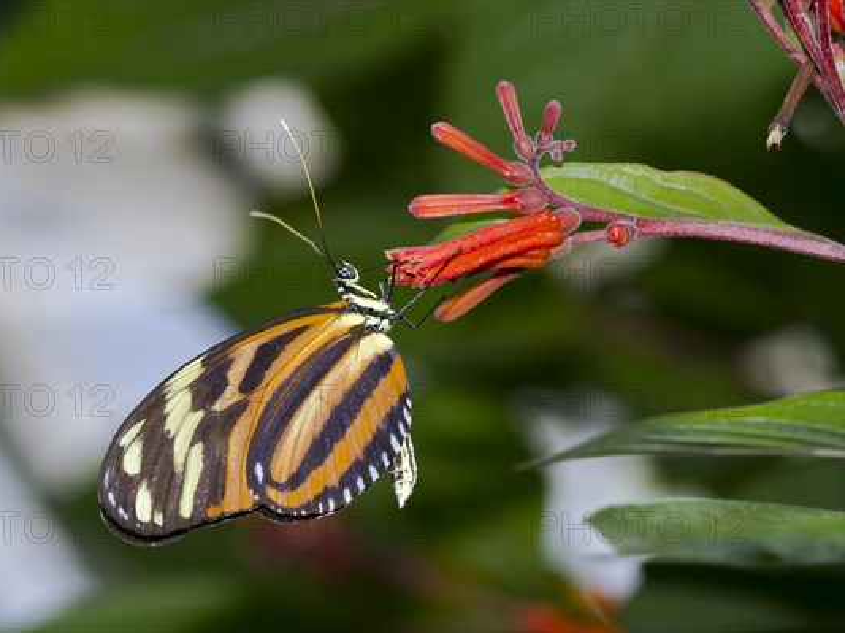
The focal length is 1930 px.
| distance the surface at column 354, row 13 to the butterfly near column 270, row 421 | 96 mm |
| real distance the flower cluster near column 495, row 234 to the green leaf near column 658, row 192 | 18 mm |
| measured depth of the butterfly near column 270, row 421 | 263 mm |
